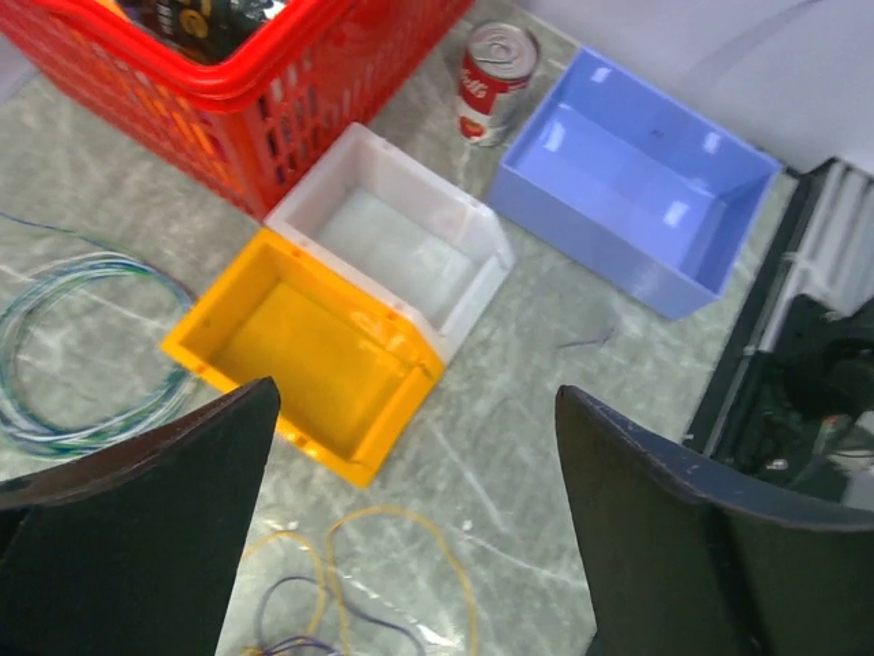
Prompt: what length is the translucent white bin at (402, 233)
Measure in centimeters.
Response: 18

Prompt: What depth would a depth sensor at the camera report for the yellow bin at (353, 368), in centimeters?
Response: 47

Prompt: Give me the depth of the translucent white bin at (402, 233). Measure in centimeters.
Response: 51

